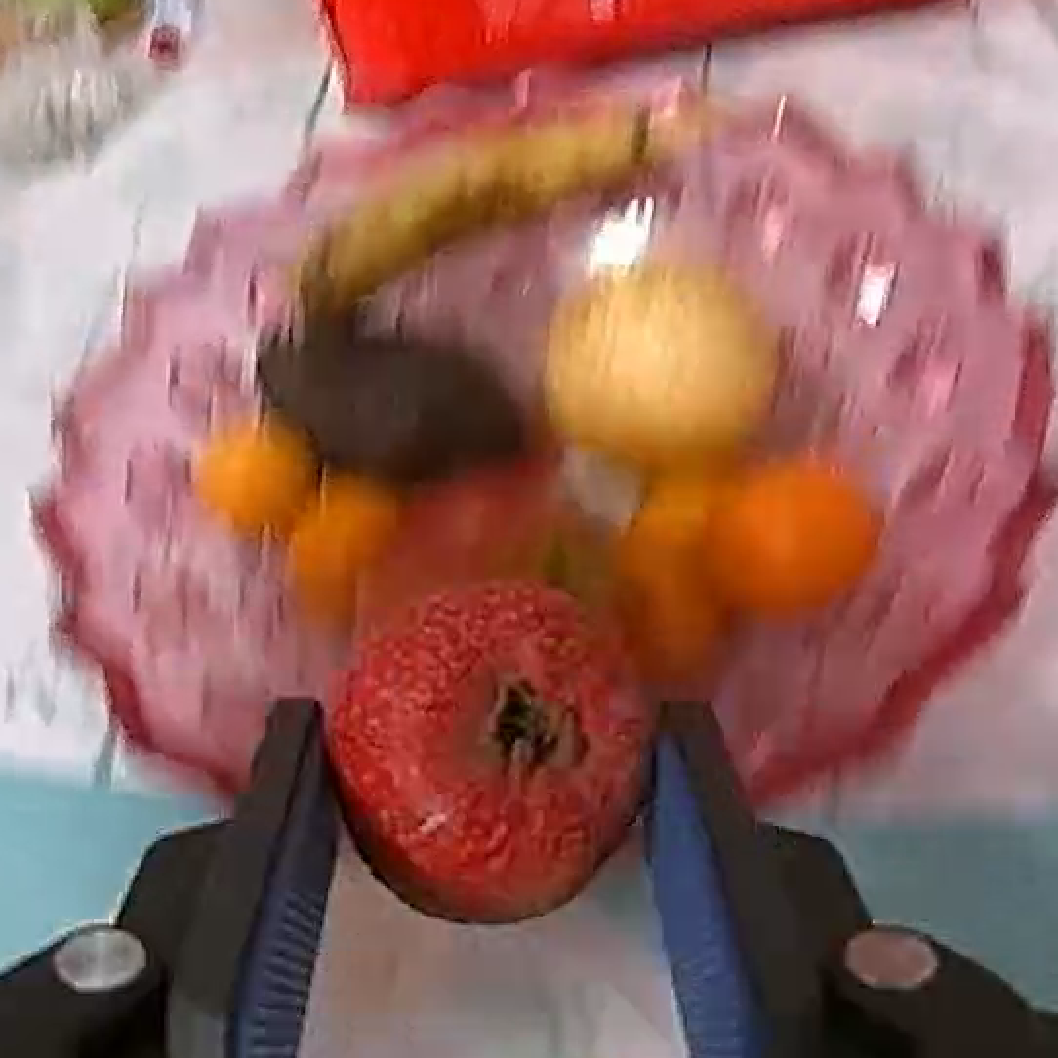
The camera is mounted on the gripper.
Input: I'd like to know the width of the brighter red speckled round fruit at (488, 729). Measure in mm. Leave out the unit.
Output: 30
